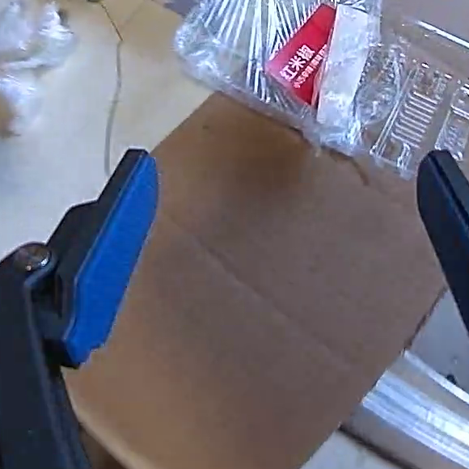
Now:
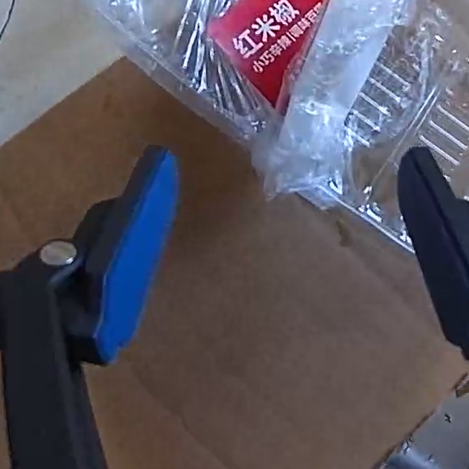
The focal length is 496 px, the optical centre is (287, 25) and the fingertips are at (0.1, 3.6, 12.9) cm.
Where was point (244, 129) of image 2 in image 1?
[297, 118]
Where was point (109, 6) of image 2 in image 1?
[196, 67]
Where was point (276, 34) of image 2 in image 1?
[303, 65]
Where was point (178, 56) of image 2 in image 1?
[250, 86]
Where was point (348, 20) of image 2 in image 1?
[343, 49]
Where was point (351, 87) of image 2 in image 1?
[351, 85]
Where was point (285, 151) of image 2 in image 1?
[321, 124]
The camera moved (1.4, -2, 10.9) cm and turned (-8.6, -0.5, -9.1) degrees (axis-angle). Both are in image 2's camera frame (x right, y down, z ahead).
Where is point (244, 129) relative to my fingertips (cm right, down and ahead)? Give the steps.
Match in image 1: (297, 118)
Lens distortion: small
With the camera's turn undone = (297, 118) rotated by (8.6, 0.5, 9.1) degrees = (292, 44)
Shift in y = 44 - 129 = -85 px
Pixels from centre = 44 - 25 = 19 px
Depth = (focal length · move down - pixels from centre · move ahead) / shift = (496 · (-2) - 19 · 10.9) / (-85) = (-992 - 207.1) / (-85) = -1199.1 / (-85) = 14.1 cm
Right of the camera = (x - centre x) · depth / focal length = (244 - 287) · 14.1 / 496 = -1.2 cm
Down from the camera = (y - centre y) · depth / focal length = (129 - 25) · 14.1 / 496 = 3.0 cm
From the fingertips = (right, down, depth) - fingertips = (-1.2, 3.0, 14.1) - (0.1, 3.6, 12.9) = (-1.3, -0.6, 1.2) cm
Would closing now pinch that exact spot? maybe
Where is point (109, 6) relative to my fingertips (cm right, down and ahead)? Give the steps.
Match in image 1: (196, 67)
Lens distortion: too large to triangulate
Depth by eye ≈ 15.2 cm
Right of the camera ≈ -5.7 cm
Down from the camera ≈ -0.6 cm
From the fingertips = (right, down, depth) - fingertips = (-5.7, -0.6, 15.2) - (0.1, 3.6, 12.9) = (-5.8, -4.2, 2.3) cm
Would closing now pinch that exact spot? no
